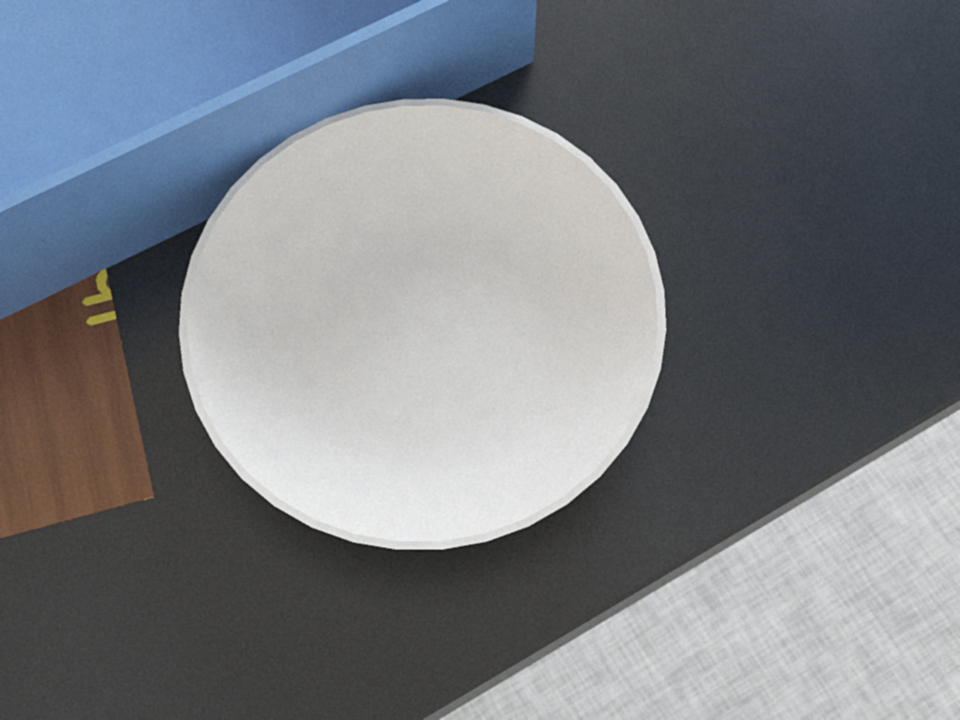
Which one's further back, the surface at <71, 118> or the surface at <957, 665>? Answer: The surface at <957, 665> is the more distant one.
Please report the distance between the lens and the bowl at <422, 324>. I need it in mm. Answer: About 609 mm from the camera.
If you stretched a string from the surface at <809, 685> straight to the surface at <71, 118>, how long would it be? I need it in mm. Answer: I'd say 1032 mm.
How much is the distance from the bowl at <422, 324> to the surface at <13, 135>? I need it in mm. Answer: The distance is about 196 mm.
